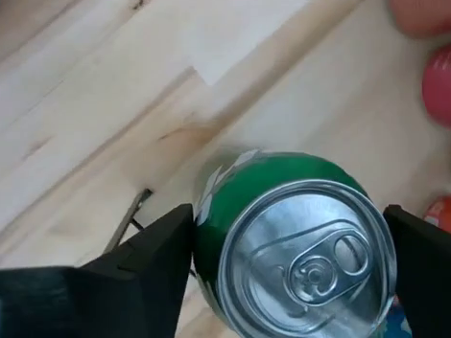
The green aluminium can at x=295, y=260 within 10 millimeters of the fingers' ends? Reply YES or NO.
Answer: NO
